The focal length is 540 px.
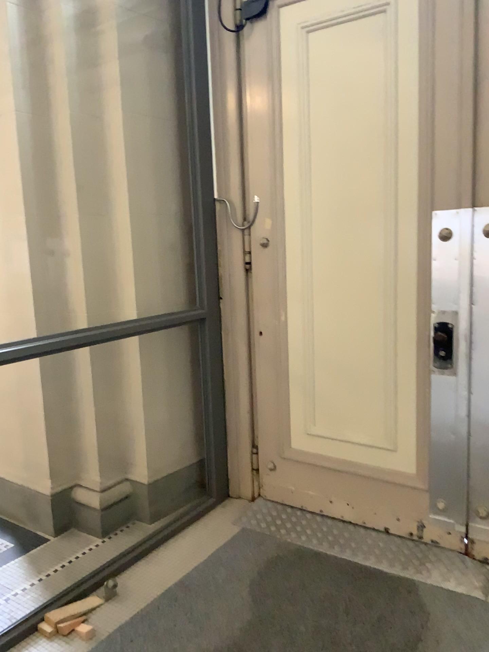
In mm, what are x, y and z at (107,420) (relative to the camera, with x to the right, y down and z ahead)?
(-765, 531, 3008)

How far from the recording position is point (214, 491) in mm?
3223

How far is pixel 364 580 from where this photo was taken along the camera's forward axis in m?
2.42

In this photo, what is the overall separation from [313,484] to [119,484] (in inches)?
42.2

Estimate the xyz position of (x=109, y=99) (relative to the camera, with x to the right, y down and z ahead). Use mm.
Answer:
(-708, -1170, 2834)

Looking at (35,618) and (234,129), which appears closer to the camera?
(35,618)

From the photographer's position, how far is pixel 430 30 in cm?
232

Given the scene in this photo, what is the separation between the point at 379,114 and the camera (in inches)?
98.8

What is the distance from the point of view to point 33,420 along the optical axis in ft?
9.84

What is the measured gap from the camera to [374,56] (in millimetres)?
2482

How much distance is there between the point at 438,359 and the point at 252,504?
4.56ft

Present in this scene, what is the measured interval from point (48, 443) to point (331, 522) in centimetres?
158

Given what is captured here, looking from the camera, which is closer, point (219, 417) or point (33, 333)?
point (33, 333)

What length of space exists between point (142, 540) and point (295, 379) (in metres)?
1.16

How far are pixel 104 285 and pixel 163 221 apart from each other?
0.48 meters

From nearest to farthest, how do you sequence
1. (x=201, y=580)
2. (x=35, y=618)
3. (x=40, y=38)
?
(x=35, y=618) → (x=201, y=580) → (x=40, y=38)

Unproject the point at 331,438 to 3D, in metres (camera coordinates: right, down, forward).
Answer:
(0.45, 0.61, 2.89)

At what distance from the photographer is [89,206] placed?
9.49 feet

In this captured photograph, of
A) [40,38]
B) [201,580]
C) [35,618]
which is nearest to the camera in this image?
[35,618]

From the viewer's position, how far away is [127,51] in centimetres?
277

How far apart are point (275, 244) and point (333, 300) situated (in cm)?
45

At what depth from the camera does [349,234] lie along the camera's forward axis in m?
2.68

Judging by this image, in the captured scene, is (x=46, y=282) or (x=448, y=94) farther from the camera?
(x=46, y=282)
